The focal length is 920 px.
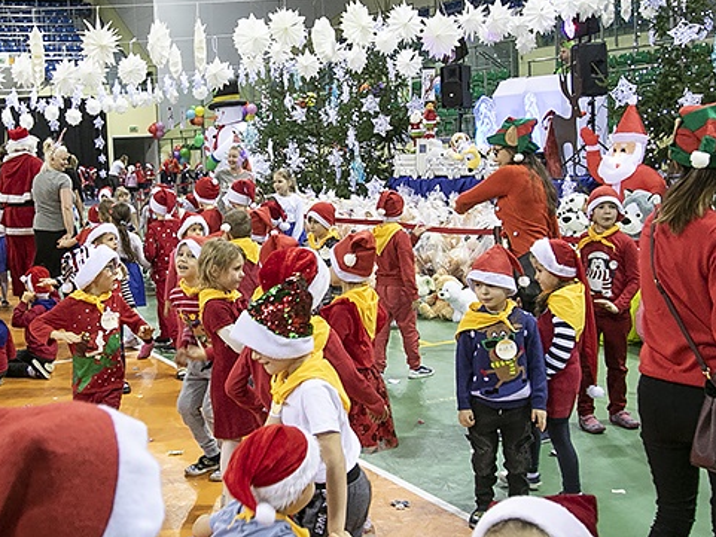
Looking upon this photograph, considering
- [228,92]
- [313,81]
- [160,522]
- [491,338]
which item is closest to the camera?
[160,522]

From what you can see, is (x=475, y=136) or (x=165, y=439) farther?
(x=475, y=136)

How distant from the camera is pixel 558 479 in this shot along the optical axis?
189 inches

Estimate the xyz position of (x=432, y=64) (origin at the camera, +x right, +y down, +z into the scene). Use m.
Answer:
(1.17, -3.23, 14.71)

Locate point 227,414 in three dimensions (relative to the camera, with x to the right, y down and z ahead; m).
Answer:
(-0.60, 0.67, 4.21)

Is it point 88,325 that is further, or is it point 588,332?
point 588,332

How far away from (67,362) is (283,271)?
219 inches

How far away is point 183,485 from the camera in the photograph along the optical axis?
4.90 m

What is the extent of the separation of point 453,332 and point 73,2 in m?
20.1

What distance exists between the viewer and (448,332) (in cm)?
877

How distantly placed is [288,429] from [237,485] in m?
0.18

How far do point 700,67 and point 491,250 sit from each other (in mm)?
5171

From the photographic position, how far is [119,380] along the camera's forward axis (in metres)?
4.28

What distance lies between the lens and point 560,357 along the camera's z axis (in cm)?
454

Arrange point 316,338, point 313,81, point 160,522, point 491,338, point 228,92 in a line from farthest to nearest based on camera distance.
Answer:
point 228,92, point 313,81, point 491,338, point 316,338, point 160,522

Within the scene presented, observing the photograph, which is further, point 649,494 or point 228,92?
point 228,92

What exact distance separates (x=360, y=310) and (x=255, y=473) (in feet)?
8.03

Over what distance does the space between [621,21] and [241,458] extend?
12.8 meters

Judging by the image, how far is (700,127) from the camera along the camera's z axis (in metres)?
2.82

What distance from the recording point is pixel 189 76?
20.3 meters

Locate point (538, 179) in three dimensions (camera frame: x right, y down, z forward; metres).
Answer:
(1.07, -0.54, 5.64)

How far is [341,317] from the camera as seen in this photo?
4291 millimetres

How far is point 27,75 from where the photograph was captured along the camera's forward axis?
11.6m
